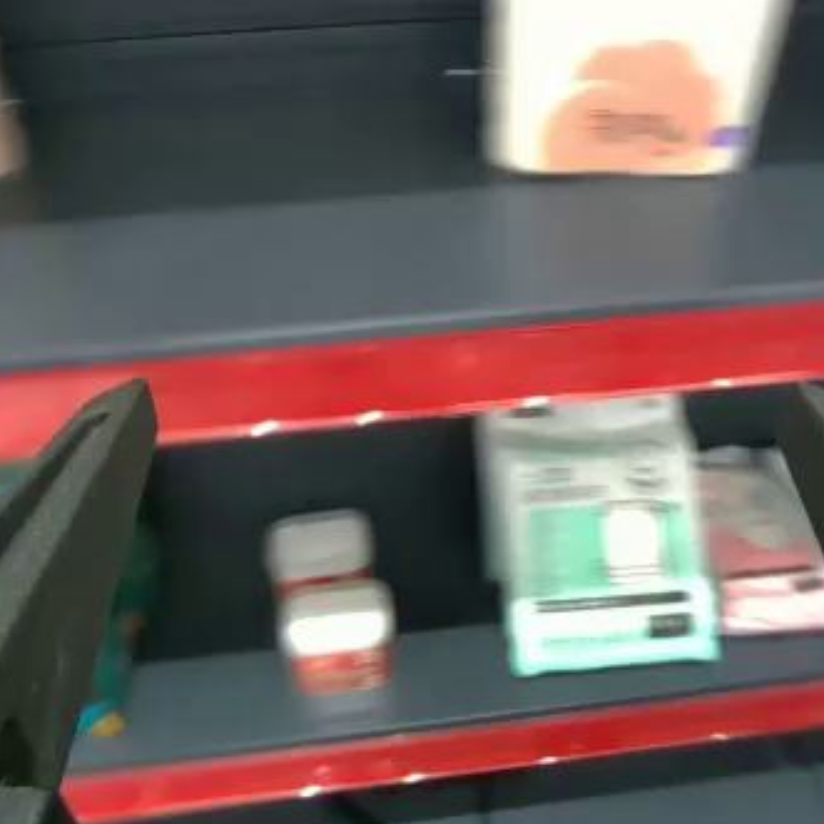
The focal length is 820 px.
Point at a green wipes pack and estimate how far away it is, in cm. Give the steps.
Location: (596, 538)
Edge pixels: (488, 545), (699, 525)
Span in the image = √((699 - 488)² + (545 - 525)²) = 212 px
Real span ≈ 18.0 cm
Distance = focal length · real span / span in the image = 820 · 18.0 / 212 = 69.6 cm
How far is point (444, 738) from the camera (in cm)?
65.2
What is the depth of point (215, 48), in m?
0.577
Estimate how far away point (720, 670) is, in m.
0.682
